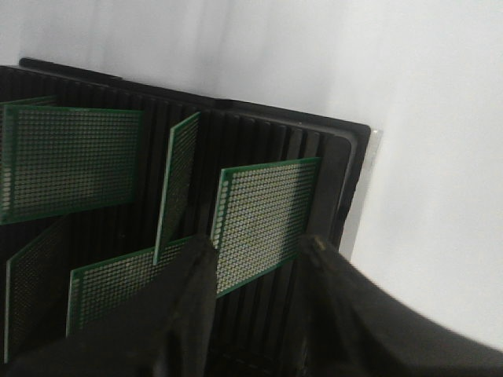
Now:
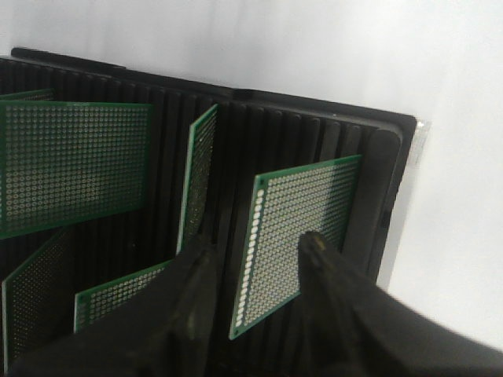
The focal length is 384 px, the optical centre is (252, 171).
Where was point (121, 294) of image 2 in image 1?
[110, 273]
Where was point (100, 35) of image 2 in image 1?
[100, 49]
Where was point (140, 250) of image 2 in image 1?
[129, 240]
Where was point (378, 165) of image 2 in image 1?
[333, 166]
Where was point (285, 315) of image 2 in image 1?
[256, 298]
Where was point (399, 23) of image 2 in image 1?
[357, 46]
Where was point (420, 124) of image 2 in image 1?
[374, 132]
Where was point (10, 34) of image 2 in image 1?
[19, 46]
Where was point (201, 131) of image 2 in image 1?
[181, 133]
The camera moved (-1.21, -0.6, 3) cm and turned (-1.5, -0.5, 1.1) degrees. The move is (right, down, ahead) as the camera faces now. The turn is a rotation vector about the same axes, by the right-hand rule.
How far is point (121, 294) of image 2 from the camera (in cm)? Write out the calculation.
In image 1: (110, 273)
Lens distortion: small
Corrected for the turn = (110, 273) rotated by (1.5, 0.5, -1.1) degrees = (117, 265)
Shift in y = 265 − 294 = -29 px
Pixels from centre = 265 − 171 = 94 px
Depth = (focal length × move down − pixels from centre × move ahead) / shift = (384 × (-0.6) − 94 × 3) / (-29) = (-230.4 − 282) / (-29) = -512.4 / (-29) = 17.7 cm
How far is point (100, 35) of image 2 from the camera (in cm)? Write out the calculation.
In image 1: (100, 49)
Lens distortion: small
Corrected for the turn = (100, 49) rotated by (1.5, 0.5, -1.1) degrees = (100, 41)
Shift in y = 41 − 35 = 6 px, too small to triangulate
Estimated depth ≈ 25.7 cm
